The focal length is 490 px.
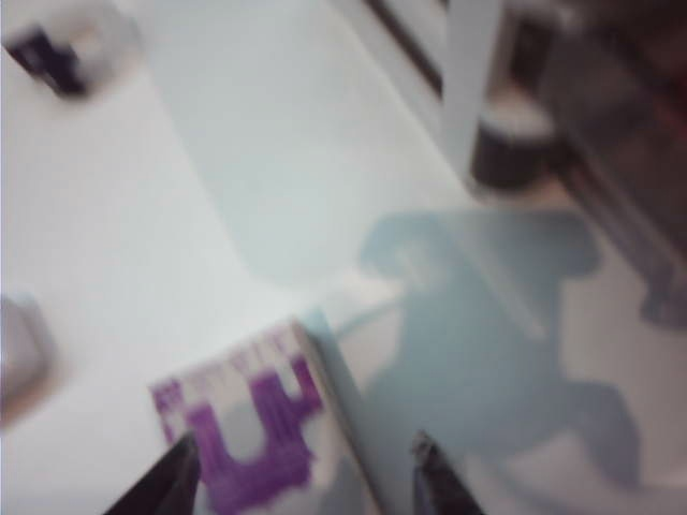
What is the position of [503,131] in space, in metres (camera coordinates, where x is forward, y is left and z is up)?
(0.151, -0.047, 0.039)

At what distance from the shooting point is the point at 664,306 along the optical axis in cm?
17.0

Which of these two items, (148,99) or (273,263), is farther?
(148,99)

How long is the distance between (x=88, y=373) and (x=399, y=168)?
148 millimetres

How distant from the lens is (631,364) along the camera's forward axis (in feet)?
0.542

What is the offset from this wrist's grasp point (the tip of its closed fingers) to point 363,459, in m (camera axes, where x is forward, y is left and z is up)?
(0.072, -0.013, -0.031)

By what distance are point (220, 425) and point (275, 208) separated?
0.300 ft

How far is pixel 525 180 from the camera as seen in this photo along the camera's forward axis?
0.181m

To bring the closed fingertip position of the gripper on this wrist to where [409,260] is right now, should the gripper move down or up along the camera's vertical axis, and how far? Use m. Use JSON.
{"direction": "up", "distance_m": 0.037}

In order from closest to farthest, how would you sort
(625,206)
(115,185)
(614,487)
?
1. (614,487)
2. (625,206)
3. (115,185)

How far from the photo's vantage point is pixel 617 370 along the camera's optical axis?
0.165 meters

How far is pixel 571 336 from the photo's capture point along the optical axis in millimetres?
171

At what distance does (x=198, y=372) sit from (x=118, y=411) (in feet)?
0.172

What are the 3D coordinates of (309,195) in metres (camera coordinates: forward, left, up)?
(0.204, 0.018, 0.027)

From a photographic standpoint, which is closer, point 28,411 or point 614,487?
point 614,487

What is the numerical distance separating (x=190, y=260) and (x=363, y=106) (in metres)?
0.100

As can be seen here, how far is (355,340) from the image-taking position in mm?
181

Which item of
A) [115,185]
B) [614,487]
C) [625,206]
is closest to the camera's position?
[614,487]

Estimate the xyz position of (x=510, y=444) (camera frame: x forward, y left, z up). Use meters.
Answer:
(0.162, -0.052, -0.062)

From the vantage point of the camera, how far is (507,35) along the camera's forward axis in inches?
4.87

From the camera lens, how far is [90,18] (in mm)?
246

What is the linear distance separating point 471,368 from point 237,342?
0.288ft

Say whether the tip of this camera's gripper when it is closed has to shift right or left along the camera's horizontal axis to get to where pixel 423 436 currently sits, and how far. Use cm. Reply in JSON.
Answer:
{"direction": "right", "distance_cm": 3.3}

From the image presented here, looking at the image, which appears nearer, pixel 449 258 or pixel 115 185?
pixel 449 258

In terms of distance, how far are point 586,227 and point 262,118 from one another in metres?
0.143

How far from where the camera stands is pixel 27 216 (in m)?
0.220

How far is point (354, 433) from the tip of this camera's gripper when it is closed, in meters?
0.079
